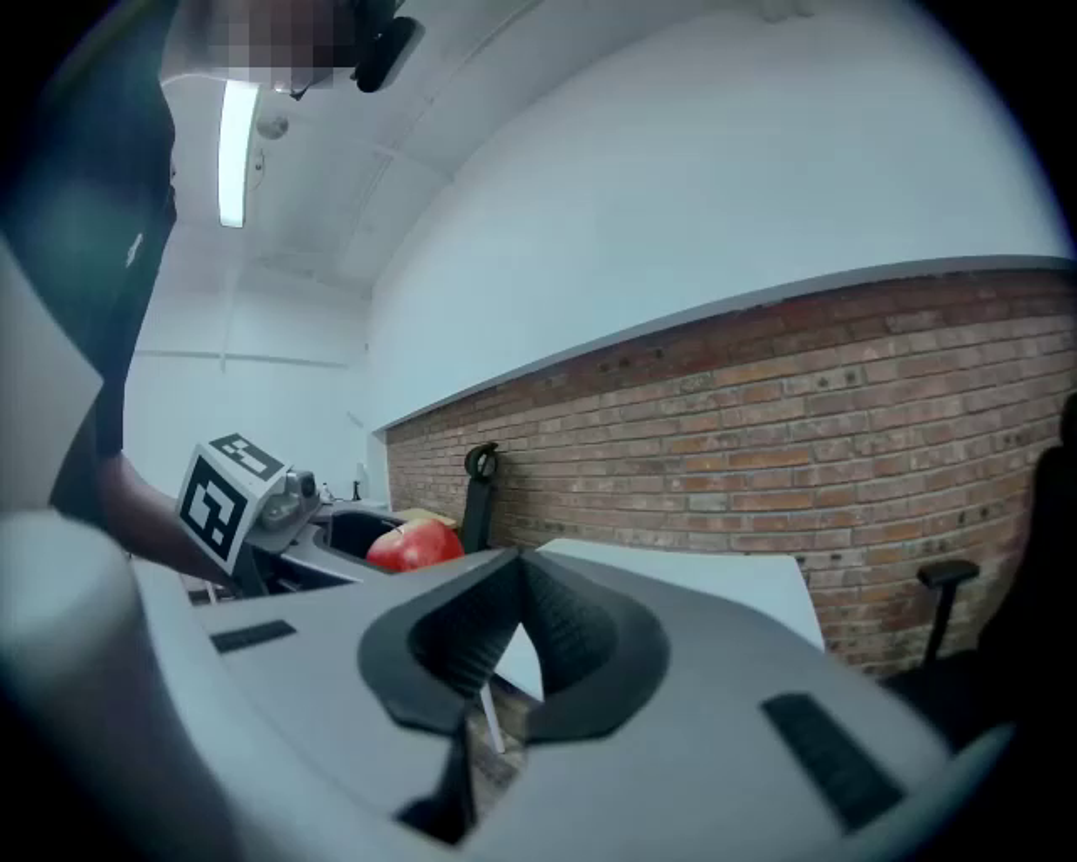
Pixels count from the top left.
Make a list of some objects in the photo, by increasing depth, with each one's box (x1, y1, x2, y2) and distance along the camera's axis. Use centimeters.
1. red ball: [367, 519, 464, 572], 16.3 cm
2. black office chair: [459, 441, 500, 554], 107.2 cm

